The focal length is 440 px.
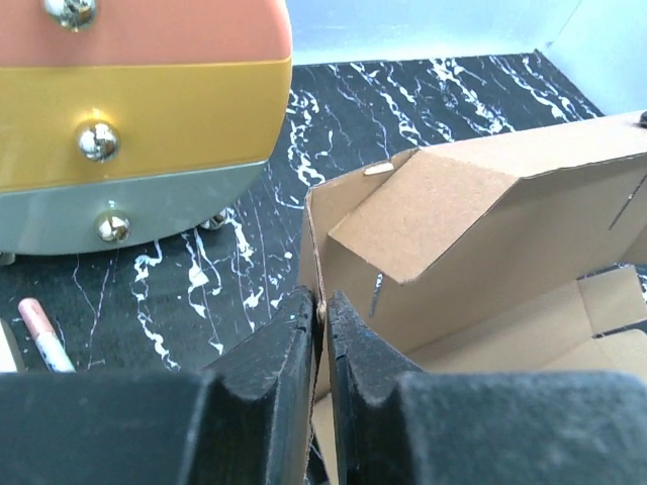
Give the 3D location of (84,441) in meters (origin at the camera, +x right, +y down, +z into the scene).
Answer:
(-0.017, 0.014, 0.031)

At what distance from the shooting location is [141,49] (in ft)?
0.69

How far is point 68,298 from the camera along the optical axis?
315 mm

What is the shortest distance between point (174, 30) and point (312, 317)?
0.546 feet

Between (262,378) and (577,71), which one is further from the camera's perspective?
(577,71)

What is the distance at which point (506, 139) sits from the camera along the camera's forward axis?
7.67 inches

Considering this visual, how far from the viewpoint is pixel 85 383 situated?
3.3cm

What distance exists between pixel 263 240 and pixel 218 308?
76 mm

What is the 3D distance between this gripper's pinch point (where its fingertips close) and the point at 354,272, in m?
0.07

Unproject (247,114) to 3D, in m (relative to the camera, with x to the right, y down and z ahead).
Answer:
(-0.047, -0.079, 0.270)

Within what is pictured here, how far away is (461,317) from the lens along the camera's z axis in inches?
13.27

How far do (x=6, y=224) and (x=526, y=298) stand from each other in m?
0.39

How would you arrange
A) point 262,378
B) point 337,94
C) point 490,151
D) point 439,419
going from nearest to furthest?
1. point 439,419
2. point 262,378
3. point 490,151
4. point 337,94

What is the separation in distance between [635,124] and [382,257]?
0.18 m

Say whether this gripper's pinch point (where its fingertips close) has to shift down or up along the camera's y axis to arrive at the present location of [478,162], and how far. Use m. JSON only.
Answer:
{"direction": "up", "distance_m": 0.050}

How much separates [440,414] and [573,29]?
2.993ft

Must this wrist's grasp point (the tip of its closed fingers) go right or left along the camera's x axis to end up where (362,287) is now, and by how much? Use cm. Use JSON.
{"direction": "right", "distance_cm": 2.2}

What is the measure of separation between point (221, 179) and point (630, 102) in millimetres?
705

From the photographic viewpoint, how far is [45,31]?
189mm

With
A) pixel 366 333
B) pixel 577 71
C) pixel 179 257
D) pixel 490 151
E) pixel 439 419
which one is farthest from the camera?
pixel 577 71

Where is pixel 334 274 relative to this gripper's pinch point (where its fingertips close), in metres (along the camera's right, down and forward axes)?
(0.007, -0.004, 0.056)

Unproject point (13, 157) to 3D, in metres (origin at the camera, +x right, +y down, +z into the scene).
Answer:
(-0.163, -0.045, 0.228)

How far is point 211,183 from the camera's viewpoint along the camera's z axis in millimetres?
305

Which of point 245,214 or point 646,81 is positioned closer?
point 245,214

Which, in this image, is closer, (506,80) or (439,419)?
(439,419)

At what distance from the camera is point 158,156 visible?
10.49 inches

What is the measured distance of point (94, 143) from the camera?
227 mm
